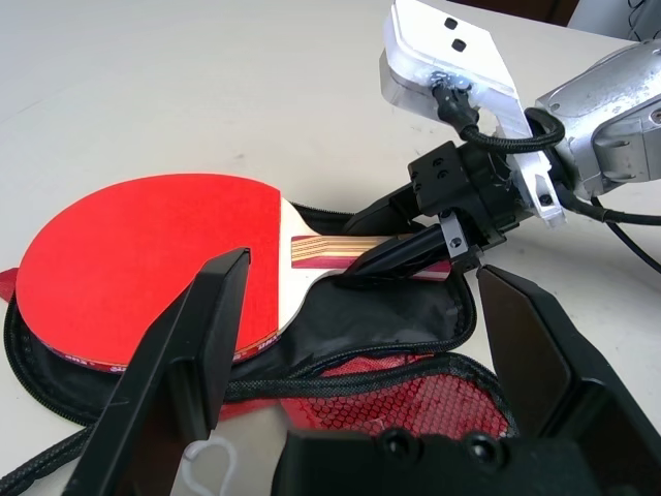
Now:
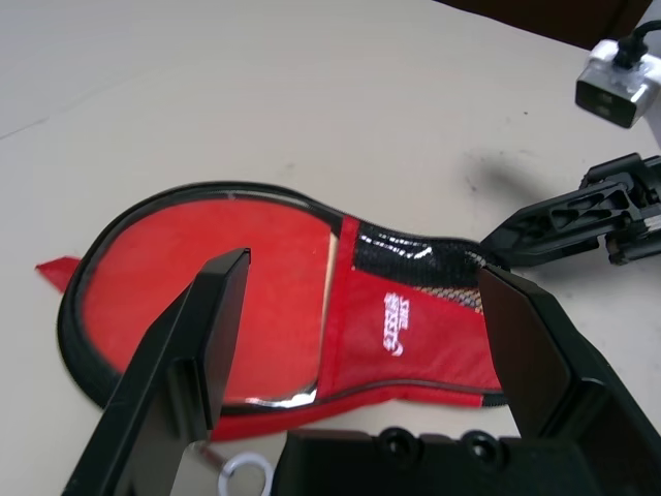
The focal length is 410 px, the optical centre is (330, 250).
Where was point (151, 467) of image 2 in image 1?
on the gripper
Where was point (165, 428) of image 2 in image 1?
on the gripper
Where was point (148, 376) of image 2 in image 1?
on the gripper
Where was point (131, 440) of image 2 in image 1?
on the gripper
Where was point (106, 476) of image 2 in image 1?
on the gripper
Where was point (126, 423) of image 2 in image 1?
on the gripper
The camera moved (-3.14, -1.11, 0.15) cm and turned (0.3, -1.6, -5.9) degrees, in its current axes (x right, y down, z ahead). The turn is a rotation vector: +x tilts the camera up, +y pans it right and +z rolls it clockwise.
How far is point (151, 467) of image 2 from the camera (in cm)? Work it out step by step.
Same point in image 1: it moves with the camera, so can't triangulate
Depth by eye ≈ 6.8 cm
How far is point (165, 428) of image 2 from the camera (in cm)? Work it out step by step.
Same point in image 1: it moves with the camera, so can't triangulate
Depth by eye ≈ 7.5 cm
